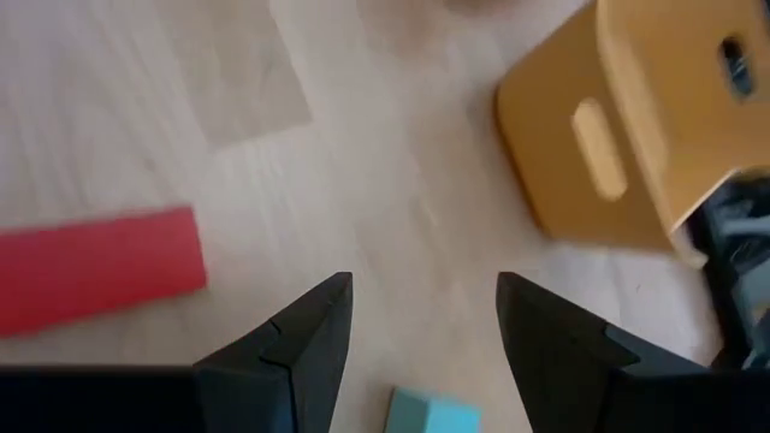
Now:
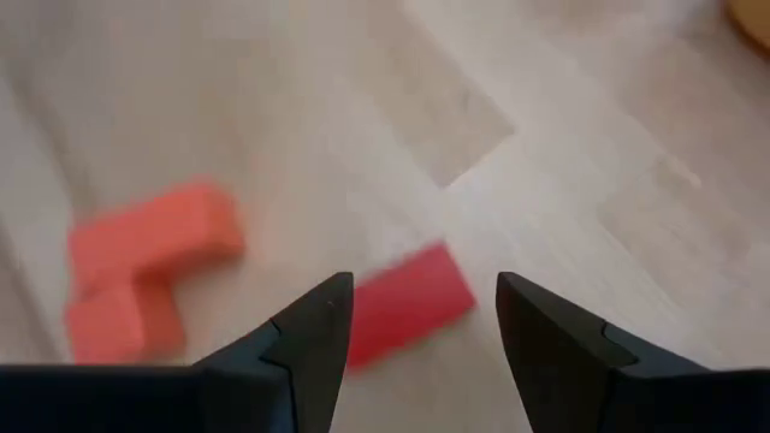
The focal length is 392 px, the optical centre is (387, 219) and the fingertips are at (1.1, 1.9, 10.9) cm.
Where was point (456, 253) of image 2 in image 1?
[200, 224]
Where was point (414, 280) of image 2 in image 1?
[145, 241]
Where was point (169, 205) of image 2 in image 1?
out of view
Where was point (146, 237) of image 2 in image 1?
out of view
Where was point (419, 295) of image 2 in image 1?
[140, 258]
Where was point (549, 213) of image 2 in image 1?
[313, 211]
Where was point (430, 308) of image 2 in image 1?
[152, 277]
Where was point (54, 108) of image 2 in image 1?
out of view
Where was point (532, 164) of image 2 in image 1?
[314, 159]
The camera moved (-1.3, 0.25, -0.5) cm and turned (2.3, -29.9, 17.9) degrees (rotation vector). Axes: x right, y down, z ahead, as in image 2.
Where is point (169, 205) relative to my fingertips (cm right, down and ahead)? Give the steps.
Same point in image 1: out of view, so can't triangulate
Estimated depth ≈ 16.0 cm
Right of the camera = (x − centre x) × depth / focal length = (169 − 387) × 16.0 / 392 = -8.9 cm
Down from the camera = (y − centre y) × depth / focal length = (205 − 219) × 16.0 / 392 = -0.6 cm
From the fingertips = (right, down, depth) − fingertips = (-8.9, -0.6, 16.0) − (1.1, 1.9, 10.9) = (-10.0, -2.5, 5.1) cm
Between the fingers? no
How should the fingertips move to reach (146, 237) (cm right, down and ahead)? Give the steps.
Same point in image 1: out of view, so can't triangulate
Estimated depth ≈ 15.7 cm
Right of the camera = (x − centre x) × depth / focal length = (146 − 387) × 15.7 / 392 = -9.7 cm
Down from the camera = (y − centre y) × depth / focal length = (237 − 219) × 15.7 / 392 = 0.7 cm
From the fingertips = (right, down, depth) − fingertips = (-9.7, 0.7, 15.7) − (1.1, 1.9, 10.9) = (-10.8, -1.2, 4.8) cm
Between the fingers? no
